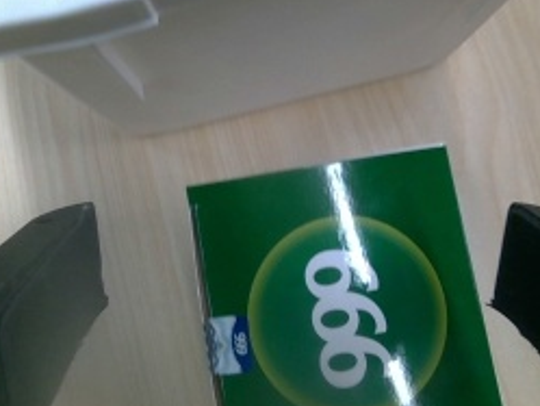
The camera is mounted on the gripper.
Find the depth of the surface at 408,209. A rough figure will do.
13cm
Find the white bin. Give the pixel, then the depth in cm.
233,9, 11cm
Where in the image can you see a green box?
348,311
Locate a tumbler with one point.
Not in this picture
